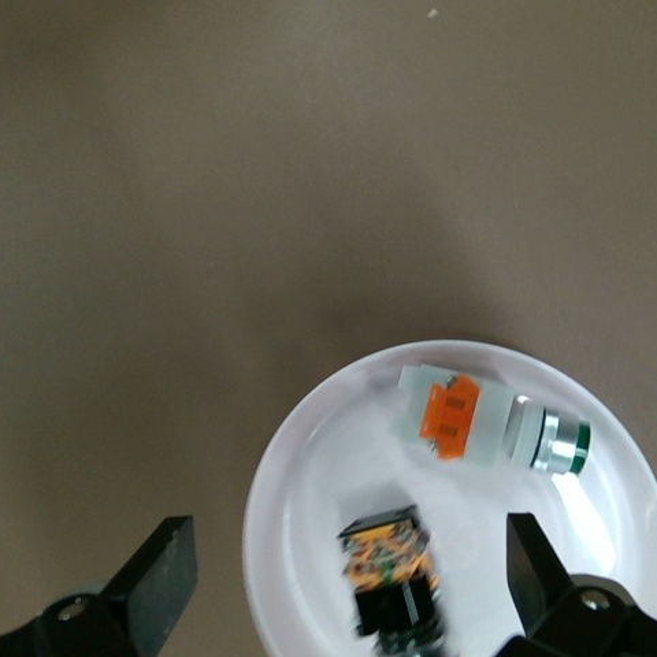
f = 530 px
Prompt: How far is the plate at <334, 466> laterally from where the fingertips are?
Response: Left 1.2 cm.

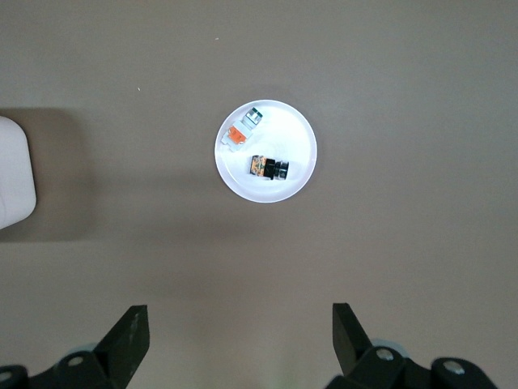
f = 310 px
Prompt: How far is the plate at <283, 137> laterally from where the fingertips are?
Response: Right 5.6 cm.

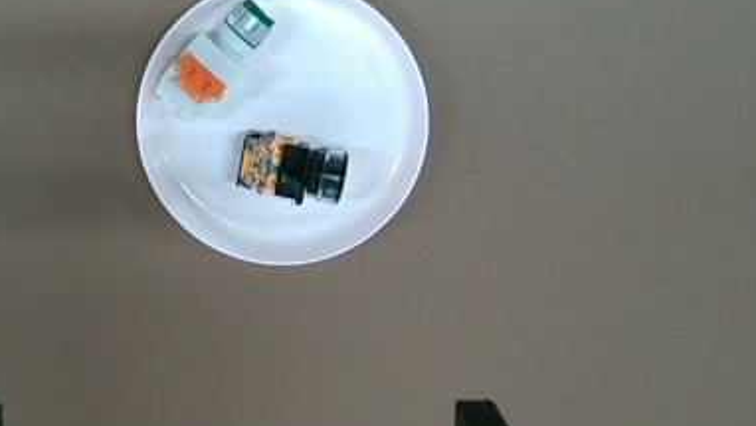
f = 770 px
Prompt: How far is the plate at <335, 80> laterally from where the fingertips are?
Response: Right 4.9 cm.

